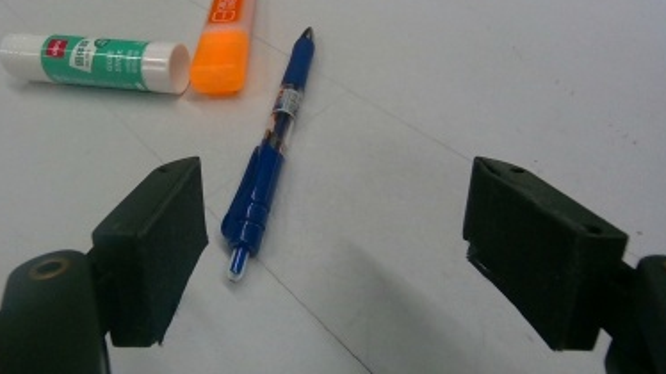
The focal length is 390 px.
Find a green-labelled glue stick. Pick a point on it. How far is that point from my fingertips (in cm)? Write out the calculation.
Where the fingertips would meet: pixel (330, 182), depth ≈ 11.2 cm
Green-labelled glue stick: pixel (91, 59), depth ≈ 19.1 cm
Forward = object depth − fingertip depth = 19.1 − 11.2 = 7.9 cm
Right of the fingertips ≈ -11.2 cm
Down from the fingertips ≈ -5.6 cm
Distance = √(forward² + right² + down²) = √(7.9² + (-11.2)² + (-5.6)²) = 14.8 cm
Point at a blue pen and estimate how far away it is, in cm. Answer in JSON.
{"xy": [273, 154], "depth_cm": 16.3}
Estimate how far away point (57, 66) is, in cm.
19.6
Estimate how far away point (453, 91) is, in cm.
19.3
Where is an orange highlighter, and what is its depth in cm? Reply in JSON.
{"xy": [227, 31], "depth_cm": 20.6}
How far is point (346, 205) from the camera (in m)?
0.15
